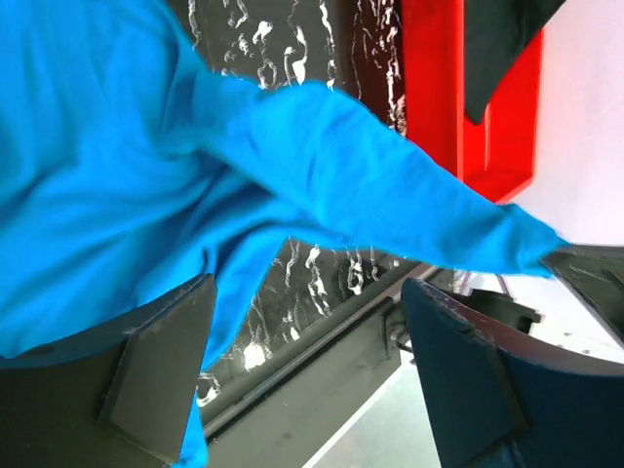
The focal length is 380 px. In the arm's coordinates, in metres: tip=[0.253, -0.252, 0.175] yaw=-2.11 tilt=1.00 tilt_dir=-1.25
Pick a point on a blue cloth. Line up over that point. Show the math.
Blue cloth: at (150, 165)
Where the gripper would land: (145, 236)
Gap right in the picture ≈ 0.007 m
Gap up in the picture ≈ 0.047 m
Picture right, in the arm's axes = (cos(yaw), sin(yaw)) = (cos(-2.11), sin(-2.11)) = (-0.513, -0.858)
Picture up, in the arm's axes = (-sin(yaw), cos(yaw)) = (0.858, -0.513)
Move = gap right × picture right + gap up × picture up = 0.007 × (-0.513, -0.858) + 0.047 × (0.858, -0.513) = (0.037, -0.030) m
Goal = tip + move = (0.253, -0.252) + (0.037, -0.030) = (0.290, -0.282) m
Length of the move = √(0.037² + (-0.030)²) = 0.048 m
Already lined up (within 0.02 m)? 0.048 ≥ 0.02, so no
